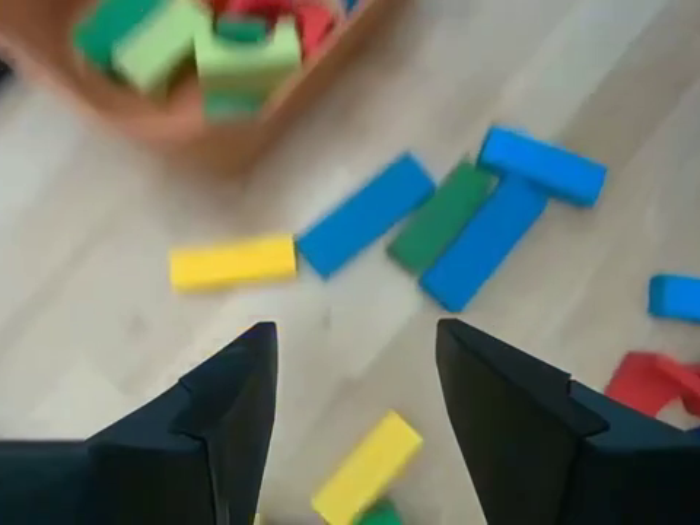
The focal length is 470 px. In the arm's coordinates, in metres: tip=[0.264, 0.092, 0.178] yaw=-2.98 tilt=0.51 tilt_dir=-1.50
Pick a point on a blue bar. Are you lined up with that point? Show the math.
Blue bar: at (366, 215)
Spot straight below the gripper: (314, 346)
Offset right in the picture ≈ 0.032 m
Offset up in the picture ≈ 0.079 m
Picture right, in the arm's axes = (cos(yaw), sin(yaw)) = (cos(-2.98), sin(-2.98)) = (-0.987, -0.161)
Picture up, in the arm's axes = (-sin(yaw), cos(yaw)) = (0.161, -0.987)
Move = offset right × picture right + offset up × picture up = 0.032 × (-0.987, -0.161) + 0.079 × (0.161, -0.987) = (-0.019, -0.083) m
New position = tip + move = (0.264, 0.092) + (-0.019, -0.083) = (0.245, 0.009) m
Length of the move = √((-0.019)² + (-0.083)²) = 0.085 m
Lined up (within 0.02 m)? 0.085 ≥ 0.02, so no
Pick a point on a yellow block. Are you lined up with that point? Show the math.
Yellow block: at (232, 263)
Spot straight below the gripper: (314, 346)
Offset right in the picture ≈ -0.050 m
Offset up in the picture ≈ 0.050 m
Picture right, in the arm's axes = (cos(yaw), sin(yaw)) = (cos(-2.98), sin(-2.98)) = (-0.987, -0.161)
Picture up, in the arm's axes = (-sin(yaw), cos(yaw)) = (0.161, -0.987)
Move = offset right × picture right + offset up × picture up = -0.050 × (-0.987, -0.161) + 0.050 × (0.161, -0.987) = (0.057, -0.041) m
New position = tip + move = (0.264, 0.092) + (0.057, -0.041) = (0.321, 0.051) m
Length of the move = √(0.057² + (-0.041)²) = 0.070 m
Lined up (within 0.02 m)? 0.070 ≥ 0.02, so no
